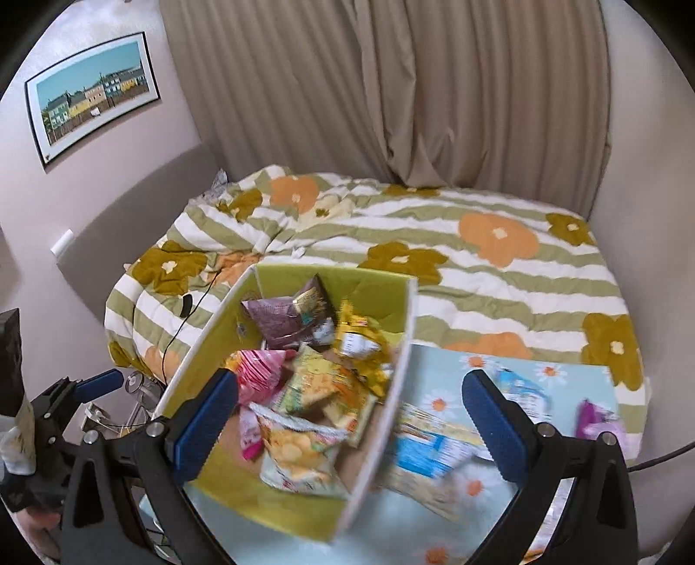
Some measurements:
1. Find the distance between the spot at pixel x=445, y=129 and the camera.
Roughly 94.9 centimeters from the viewpoint.
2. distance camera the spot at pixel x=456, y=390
Somewhere near 33.8 centimeters.
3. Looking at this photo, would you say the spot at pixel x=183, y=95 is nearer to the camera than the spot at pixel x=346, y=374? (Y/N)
N
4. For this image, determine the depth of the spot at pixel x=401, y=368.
That's 24.2 centimeters.
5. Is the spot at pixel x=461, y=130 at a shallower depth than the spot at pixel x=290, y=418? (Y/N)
N
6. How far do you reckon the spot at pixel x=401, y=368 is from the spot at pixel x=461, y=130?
Roughly 111.7 centimeters in a straight line.
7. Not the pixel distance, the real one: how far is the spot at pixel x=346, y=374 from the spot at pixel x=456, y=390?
Approximately 16.3 centimeters.
